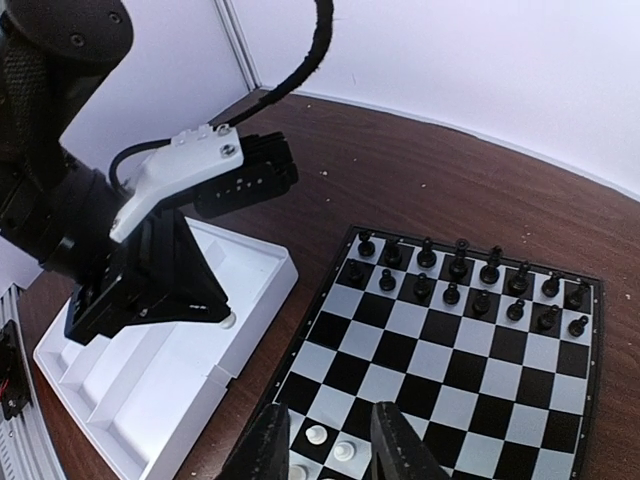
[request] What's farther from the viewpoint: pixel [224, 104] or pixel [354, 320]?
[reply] pixel [224, 104]
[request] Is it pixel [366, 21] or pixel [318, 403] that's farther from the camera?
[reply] pixel [366, 21]
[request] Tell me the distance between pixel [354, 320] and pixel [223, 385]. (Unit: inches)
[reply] 5
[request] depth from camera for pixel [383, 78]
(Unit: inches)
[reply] 21
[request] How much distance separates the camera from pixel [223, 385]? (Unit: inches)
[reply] 11
